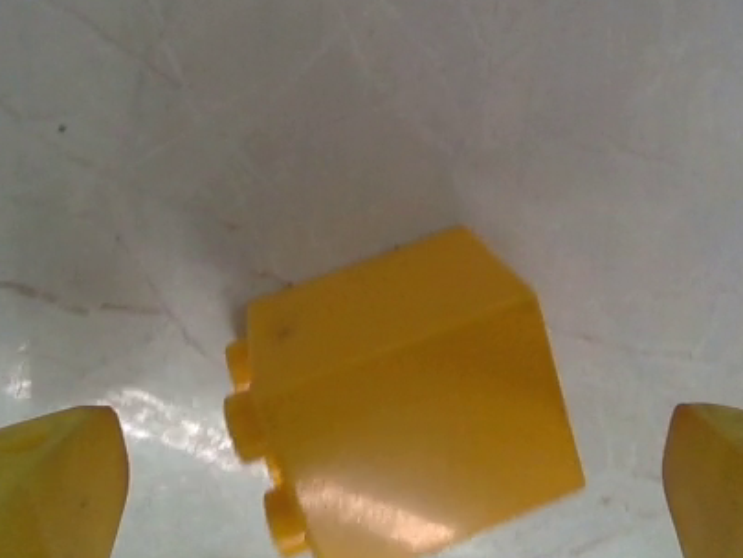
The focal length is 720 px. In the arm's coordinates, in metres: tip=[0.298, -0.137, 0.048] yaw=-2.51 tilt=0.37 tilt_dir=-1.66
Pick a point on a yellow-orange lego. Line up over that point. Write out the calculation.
Yellow-orange lego: at (408, 413)
Where the gripper would land: (393, 445)
Offset right in the picture ≈ 0.002 m
Offset up in the picture ≈ 0.005 m
Picture right, in the arm's axes = (cos(yaw), sin(yaw)) = (cos(-2.51), sin(-2.51)) = (-0.807, -0.590)
Picture up, in the arm's axes = (-sin(yaw), cos(yaw)) = (0.590, -0.807)
Move = offset right × picture right + offset up × picture up = 0.002 × (-0.807, -0.590) + 0.005 × (0.590, -0.807) = (0.001, -0.005) m
New position = tip + move = (0.298, -0.137) + (0.001, -0.005) = (0.299, -0.142) m
Length of the move = √(0.001² + (-0.005)²) = 0.005 m
Lined up before moving (within 0.02 m)? 0.005 < 0.02, so yes
